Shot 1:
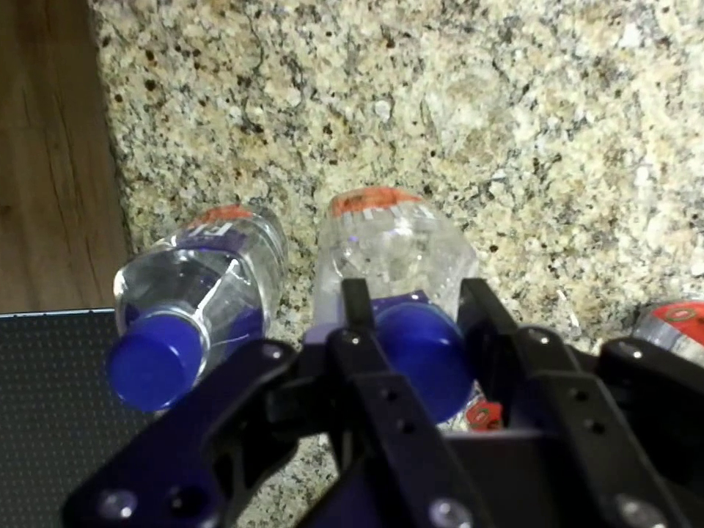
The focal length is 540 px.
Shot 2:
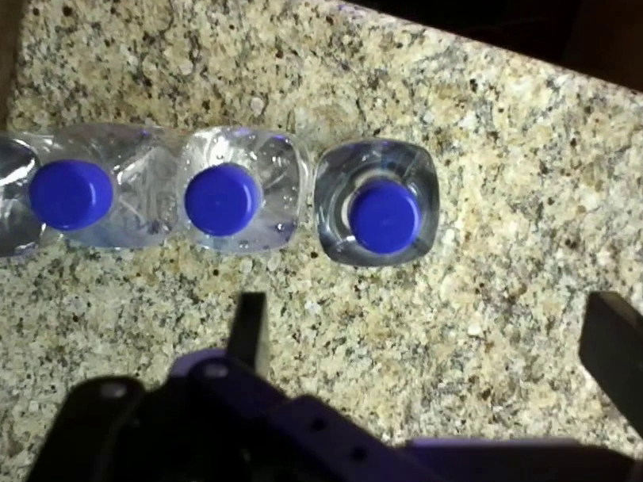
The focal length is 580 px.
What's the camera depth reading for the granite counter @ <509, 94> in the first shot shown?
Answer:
~333 mm
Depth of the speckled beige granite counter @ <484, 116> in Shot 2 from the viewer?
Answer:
~410 mm
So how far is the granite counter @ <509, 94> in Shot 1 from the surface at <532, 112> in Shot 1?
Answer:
~18 mm
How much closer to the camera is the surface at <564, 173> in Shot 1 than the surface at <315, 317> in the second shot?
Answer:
93 mm
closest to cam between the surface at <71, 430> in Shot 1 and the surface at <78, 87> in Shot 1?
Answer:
The surface at <78, 87> in Shot 1
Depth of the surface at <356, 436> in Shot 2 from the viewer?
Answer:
~88 mm
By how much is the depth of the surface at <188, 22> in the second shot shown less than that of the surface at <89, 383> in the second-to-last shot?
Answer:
910 mm
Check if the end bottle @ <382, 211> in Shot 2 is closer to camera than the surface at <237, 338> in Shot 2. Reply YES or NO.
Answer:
NO
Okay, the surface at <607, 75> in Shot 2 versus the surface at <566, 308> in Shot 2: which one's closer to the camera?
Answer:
The surface at <566, 308> in Shot 2
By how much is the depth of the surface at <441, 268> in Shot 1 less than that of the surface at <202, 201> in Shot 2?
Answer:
54 mm
